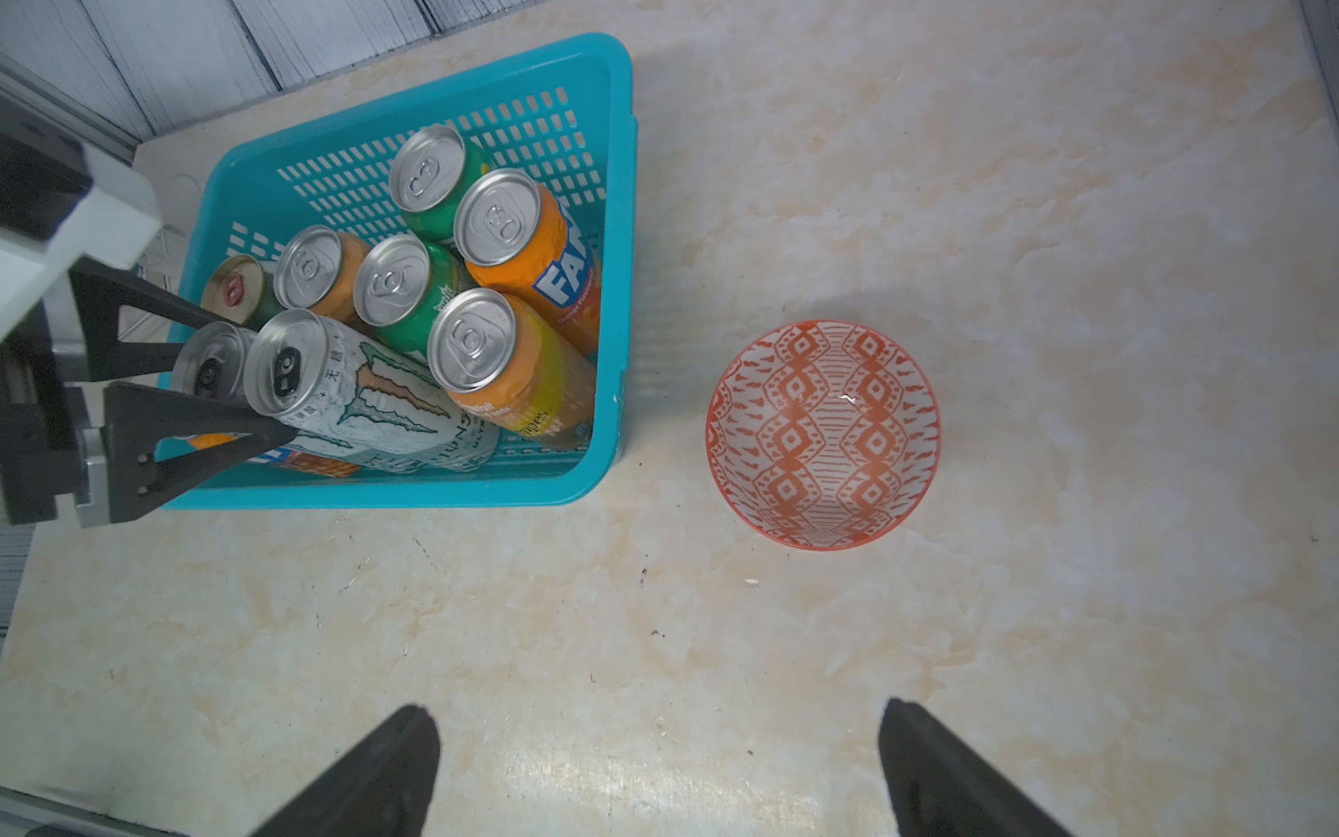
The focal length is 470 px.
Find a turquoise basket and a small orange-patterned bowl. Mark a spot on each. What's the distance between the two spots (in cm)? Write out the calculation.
Turquoise basket: at (613, 289), depth ≈ 23.5 cm
Small orange-patterned bowl: at (819, 434), depth ≈ 28.4 cm
Gap across the image ≈ 13.7 cm
Depth gap = 28.4 - 23.5 = 4.9 cm
Distance = √(gap across the image² + depth gap²) = √(13.7² + 4.9²) = 14.5 cm
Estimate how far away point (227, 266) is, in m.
0.311
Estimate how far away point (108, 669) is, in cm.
45.3
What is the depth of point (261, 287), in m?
0.298
